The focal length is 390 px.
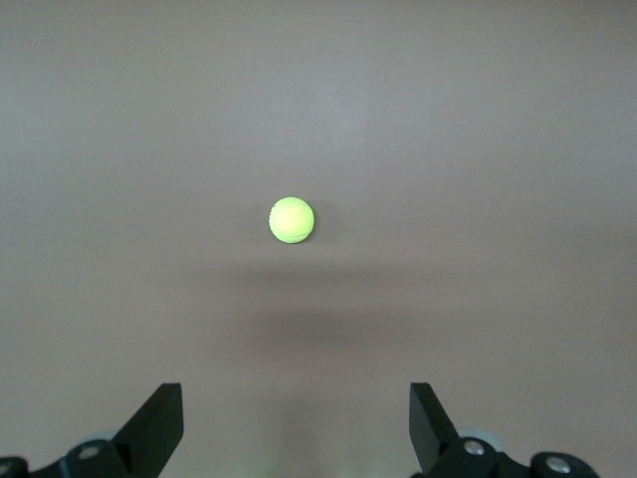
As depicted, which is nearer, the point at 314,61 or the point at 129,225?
the point at 314,61

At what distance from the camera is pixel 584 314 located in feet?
1.97

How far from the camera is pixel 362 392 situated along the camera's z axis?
0.64m

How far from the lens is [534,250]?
589 millimetres

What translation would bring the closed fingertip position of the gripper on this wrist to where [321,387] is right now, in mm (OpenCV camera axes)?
(11, 179, 479)

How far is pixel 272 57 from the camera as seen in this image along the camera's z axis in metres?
0.56

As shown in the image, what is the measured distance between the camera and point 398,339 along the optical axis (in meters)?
0.62

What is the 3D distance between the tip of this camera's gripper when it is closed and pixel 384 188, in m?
0.46

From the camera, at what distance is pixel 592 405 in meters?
0.63

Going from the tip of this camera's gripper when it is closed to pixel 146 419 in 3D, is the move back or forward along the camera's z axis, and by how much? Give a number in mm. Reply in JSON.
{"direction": "back", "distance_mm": 42}

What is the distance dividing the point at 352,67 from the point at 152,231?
396 mm

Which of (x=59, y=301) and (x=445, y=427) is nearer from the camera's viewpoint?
(x=445, y=427)

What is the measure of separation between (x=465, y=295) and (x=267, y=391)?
362 mm

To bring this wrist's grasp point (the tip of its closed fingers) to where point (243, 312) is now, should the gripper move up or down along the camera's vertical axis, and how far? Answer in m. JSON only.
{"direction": "down", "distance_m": 0.050}

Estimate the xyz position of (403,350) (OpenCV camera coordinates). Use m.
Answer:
(0.133, 0.173, 0.625)

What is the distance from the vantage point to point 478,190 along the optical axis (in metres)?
0.58

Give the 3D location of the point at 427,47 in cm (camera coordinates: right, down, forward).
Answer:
(15.1, -28.0, 54.7)

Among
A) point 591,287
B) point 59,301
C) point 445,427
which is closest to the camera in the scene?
point 445,427

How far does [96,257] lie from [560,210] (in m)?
0.73

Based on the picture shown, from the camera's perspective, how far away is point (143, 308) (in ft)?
2.08

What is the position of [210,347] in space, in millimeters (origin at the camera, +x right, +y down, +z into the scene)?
(-185, 172, 640)

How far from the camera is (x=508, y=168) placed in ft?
1.87

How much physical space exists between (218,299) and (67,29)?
0.46 m

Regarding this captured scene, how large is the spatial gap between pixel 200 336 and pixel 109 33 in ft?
1.58

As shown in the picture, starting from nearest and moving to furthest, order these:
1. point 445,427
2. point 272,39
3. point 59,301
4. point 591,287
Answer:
point 445,427 → point 272,39 → point 591,287 → point 59,301

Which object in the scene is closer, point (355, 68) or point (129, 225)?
point (355, 68)

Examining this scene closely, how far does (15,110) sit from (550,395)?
962mm
